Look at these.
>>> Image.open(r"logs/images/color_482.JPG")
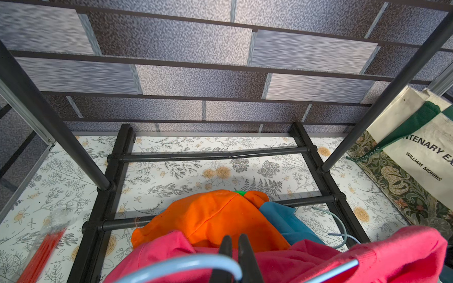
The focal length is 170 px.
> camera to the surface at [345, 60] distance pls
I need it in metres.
The depth at the surface at [345, 60] is 0.480 m.
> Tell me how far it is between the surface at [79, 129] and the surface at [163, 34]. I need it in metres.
A string stretched from the surface at [79, 129] to the surface at [163, 34] would measure 0.399 m.
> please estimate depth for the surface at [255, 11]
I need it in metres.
The depth of the surface at [255, 11] is 0.381 m.
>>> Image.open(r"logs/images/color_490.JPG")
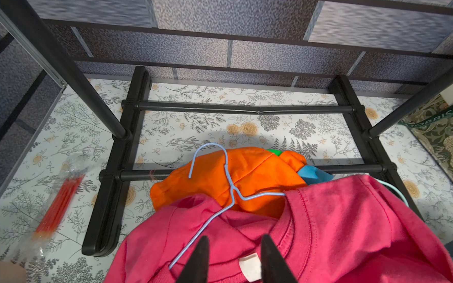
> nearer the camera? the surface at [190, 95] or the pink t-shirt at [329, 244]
Depth-wise, of the surface at [190, 95] and the pink t-shirt at [329, 244], the nearer is the pink t-shirt at [329, 244].
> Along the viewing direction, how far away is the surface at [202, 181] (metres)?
The surface at [202, 181] sits 0.238 m from the camera.
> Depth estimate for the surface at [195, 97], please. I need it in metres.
Relative to the camera, the surface at [195, 97] sits at a depth of 0.460 m.
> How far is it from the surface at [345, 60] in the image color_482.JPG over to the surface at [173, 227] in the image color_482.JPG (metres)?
The straight-line distance between the surface at [345, 60] in the image color_482.JPG and the surface at [173, 227] in the image color_482.JPG is 0.581 m.
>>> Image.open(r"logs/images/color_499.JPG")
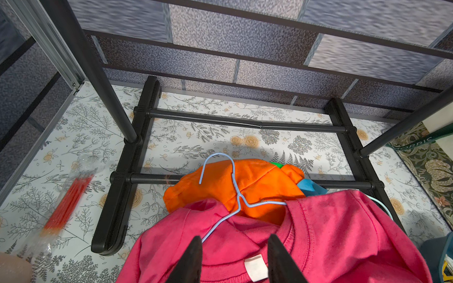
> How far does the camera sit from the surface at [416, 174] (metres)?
From where the picture was taken, the surface at [416, 174] is about 0.459 m away.
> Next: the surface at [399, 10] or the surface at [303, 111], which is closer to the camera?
Weighing the surface at [399, 10] against the surface at [303, 111] for camera distance, the nearer is the surface at [399, 10].
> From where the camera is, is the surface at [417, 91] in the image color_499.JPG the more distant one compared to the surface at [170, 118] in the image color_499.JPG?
Yep
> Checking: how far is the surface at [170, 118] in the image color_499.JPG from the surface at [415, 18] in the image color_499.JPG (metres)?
The distance from the surface at [170, 118] in the image color_499.JPG to the surface at [415, 18] in the image color_499.JPG is 0.601 m.
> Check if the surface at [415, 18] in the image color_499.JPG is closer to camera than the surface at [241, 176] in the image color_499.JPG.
Nope
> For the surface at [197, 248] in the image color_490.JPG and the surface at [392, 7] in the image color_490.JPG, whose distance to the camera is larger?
When the surface at [197, 248] in the image color_490.JPG and the surface at [392, 7] in the image color_490.JPG are compared by camera distance, the farther is the surface at [392, 7] in the image color_490.JPG.
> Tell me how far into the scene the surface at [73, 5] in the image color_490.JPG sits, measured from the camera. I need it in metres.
The distance between the lens and the surface at [73, 5] in the image color_490.JPG is 0.369 m.
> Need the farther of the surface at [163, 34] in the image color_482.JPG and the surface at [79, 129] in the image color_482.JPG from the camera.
Of the pair the surface at [163, 34] in the image color_482.JPG and the surface at [79, 129] in the image color_482.JPG, the one farther out is the surface at [79, 129] in the image color_482.JPG.
